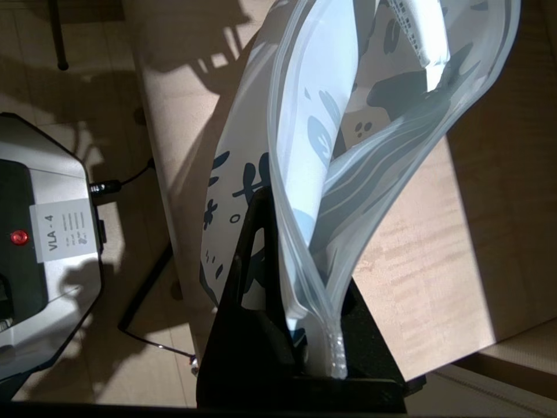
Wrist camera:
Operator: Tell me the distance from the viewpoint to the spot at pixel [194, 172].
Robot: approx. 9.0 inches
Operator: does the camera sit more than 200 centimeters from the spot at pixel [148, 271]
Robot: nope
